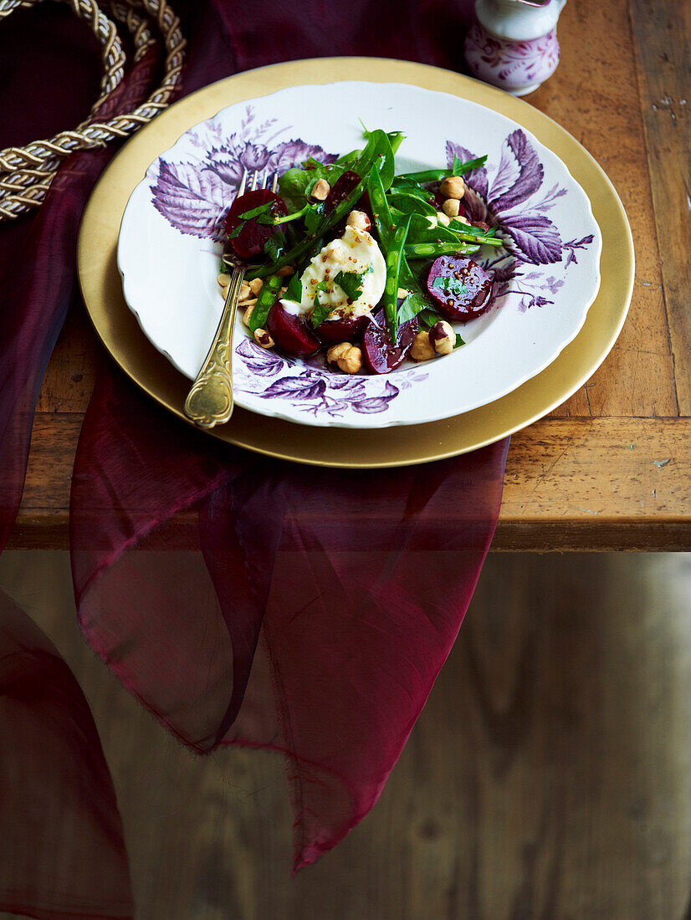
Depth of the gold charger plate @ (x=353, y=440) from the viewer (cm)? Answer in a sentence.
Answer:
The gold charger plate @ (x=353, y=440) is at a depth of 70.4 cm.
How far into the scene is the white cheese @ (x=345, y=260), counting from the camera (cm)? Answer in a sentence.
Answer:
The camera is separated from the white cheese @ (x=345, y=260) by 74.0 cm.
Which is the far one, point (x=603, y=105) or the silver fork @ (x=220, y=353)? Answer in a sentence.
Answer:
Ranking point (x=603, y=105) and the silver fork @ (x=220, y=353) by depth, the farther comes out as point (x=603, y=105).
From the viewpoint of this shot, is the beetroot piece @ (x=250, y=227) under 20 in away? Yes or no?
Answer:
No
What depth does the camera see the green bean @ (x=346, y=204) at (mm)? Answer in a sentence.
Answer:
From the viewpoint of this photo, the green bean @ (x=346, y=204) is 759 mm away.
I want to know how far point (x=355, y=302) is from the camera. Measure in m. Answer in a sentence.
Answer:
Point (x=355, y=302) lies at roughly 0.734 m from the camera.
